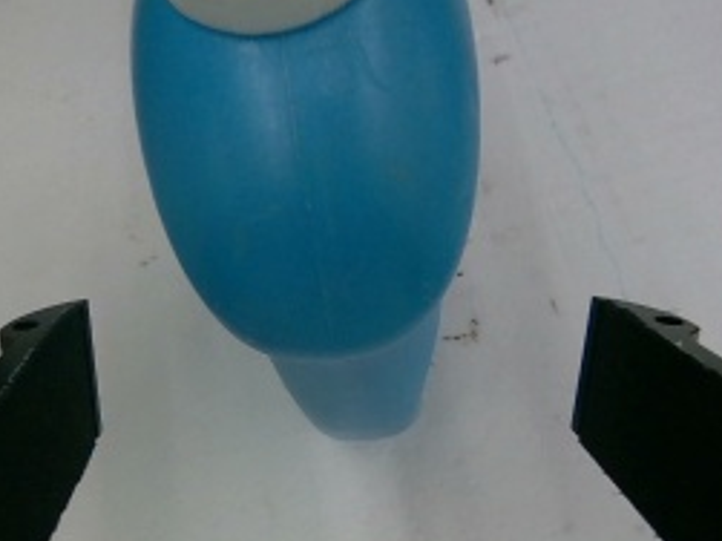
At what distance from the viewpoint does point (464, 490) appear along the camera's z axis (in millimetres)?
218

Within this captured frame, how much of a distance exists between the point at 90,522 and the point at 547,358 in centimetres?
17.9

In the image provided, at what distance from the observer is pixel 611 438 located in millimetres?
100

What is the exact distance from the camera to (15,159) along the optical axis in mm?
281

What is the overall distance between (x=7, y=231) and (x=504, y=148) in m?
0.22

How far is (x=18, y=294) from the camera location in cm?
25.5

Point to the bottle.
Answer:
(312, 168)

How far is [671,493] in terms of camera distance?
0.09m

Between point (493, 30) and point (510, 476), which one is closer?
point (510, 476)

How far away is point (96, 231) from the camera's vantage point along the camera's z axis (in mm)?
263

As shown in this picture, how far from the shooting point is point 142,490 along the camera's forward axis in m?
0.22

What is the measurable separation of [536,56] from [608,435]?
21.6 centimetres

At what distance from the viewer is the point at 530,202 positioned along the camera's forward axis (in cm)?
25.6

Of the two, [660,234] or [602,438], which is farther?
[660,234]

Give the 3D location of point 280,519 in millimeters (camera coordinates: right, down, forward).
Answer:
(-29, 88, 217)

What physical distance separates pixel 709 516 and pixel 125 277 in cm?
22.6

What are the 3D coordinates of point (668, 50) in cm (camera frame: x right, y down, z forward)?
(12.3, -8.9, 27.7)
